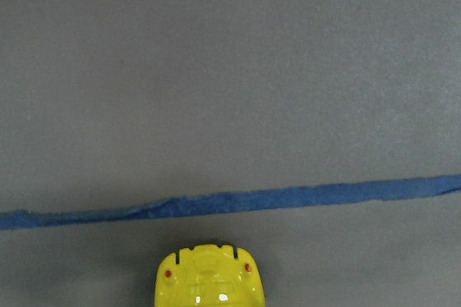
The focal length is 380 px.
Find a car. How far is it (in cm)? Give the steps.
Pixel: (209, 300)
Opposite edges: (155, 293), (263, 293)
Size in the image = 263 − 155 = 108 px
True size ≈ 4.4 cm
Distance from the camera = focal length × true size / size in the image = 380 × 4.4 / 108 = 15.5 cm
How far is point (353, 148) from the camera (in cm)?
16.3
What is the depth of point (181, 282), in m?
0.153
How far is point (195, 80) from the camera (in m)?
0.151
